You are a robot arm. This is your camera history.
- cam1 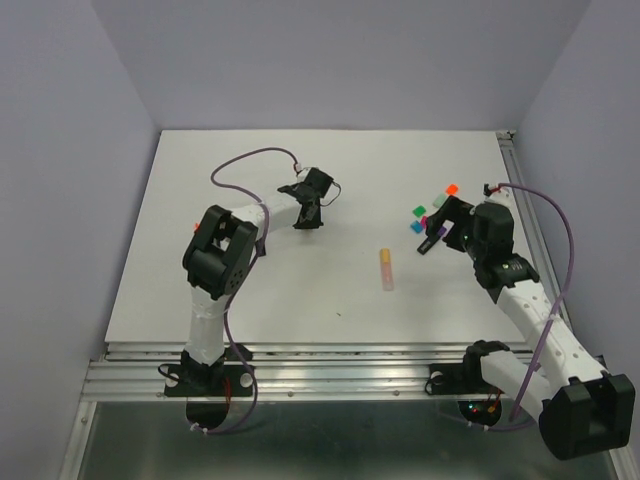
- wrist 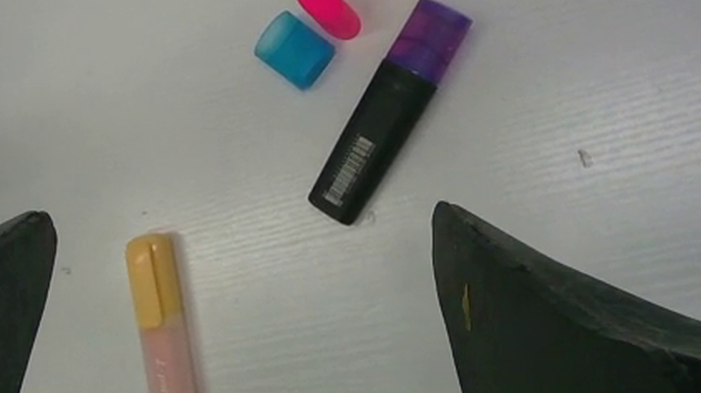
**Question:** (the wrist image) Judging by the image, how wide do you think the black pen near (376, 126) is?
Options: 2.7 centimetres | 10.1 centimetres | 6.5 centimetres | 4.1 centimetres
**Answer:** 2.7 centimetres

